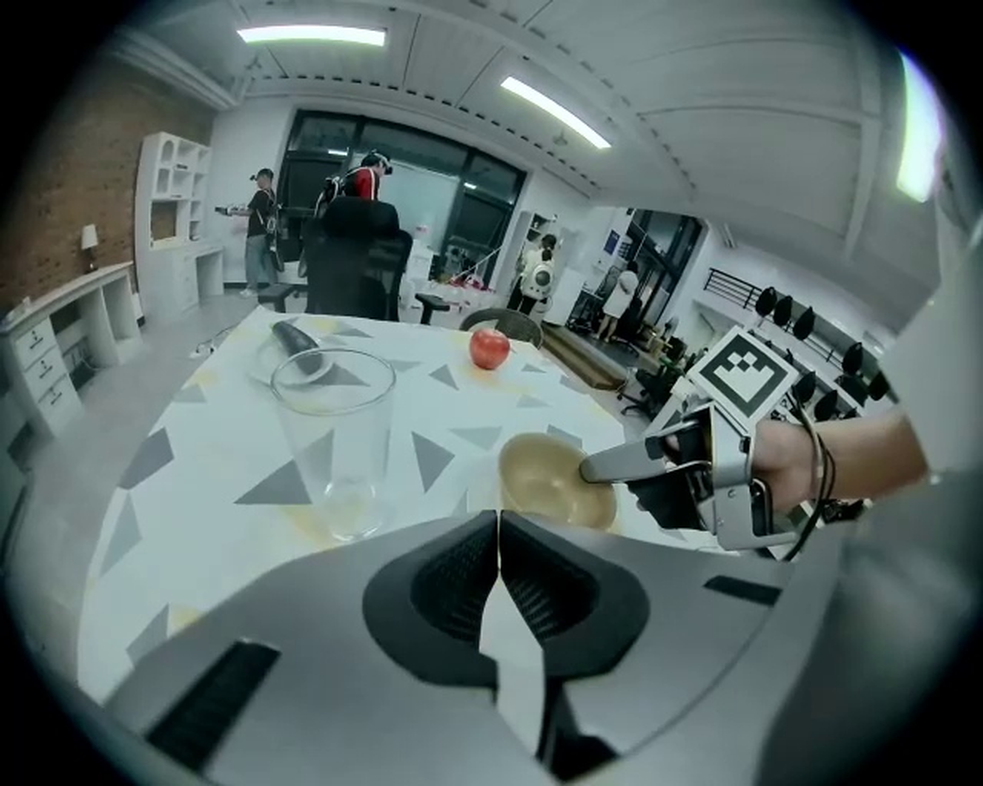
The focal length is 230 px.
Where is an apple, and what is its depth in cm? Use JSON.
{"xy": [489, 349], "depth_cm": 42.1}
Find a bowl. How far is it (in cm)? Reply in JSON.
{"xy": [546, 475], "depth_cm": 22.2}
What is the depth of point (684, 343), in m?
4.877
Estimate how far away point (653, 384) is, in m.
2.313
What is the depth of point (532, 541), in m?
0.080
